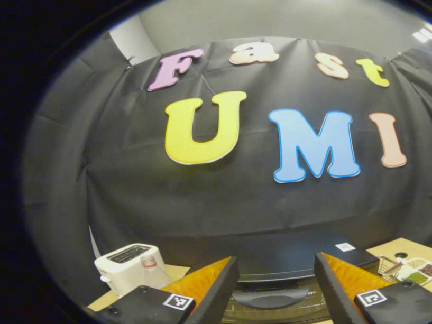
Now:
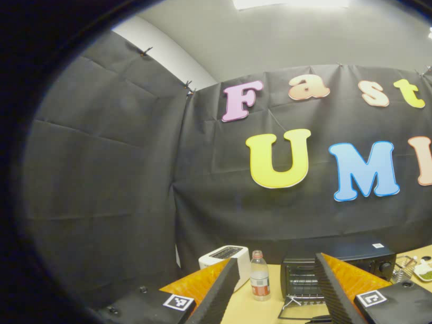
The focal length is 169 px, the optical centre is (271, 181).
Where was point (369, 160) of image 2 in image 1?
[321, 131]
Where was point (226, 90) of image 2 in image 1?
[163, 60]
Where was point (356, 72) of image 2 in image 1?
[315, 46]
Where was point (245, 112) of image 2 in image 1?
[175, 79]
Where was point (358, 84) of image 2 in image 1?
[315, 55]
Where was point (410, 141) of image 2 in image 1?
[372, 116]
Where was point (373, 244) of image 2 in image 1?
[337, 245]
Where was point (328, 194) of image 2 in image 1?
[266, 173]
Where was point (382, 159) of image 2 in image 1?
[337, 132]
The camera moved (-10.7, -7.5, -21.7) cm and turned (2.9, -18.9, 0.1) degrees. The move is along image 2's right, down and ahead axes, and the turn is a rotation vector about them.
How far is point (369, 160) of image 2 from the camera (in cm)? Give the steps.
In image 1: (321, 131)
Lens distortion: too large to triangulate
Depth by eye: about 77.7 cm
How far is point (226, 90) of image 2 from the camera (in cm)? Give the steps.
In image 1: (163, 60)
Lens distortion: too large to triangulate
Depth by eye: about 109.1 cm
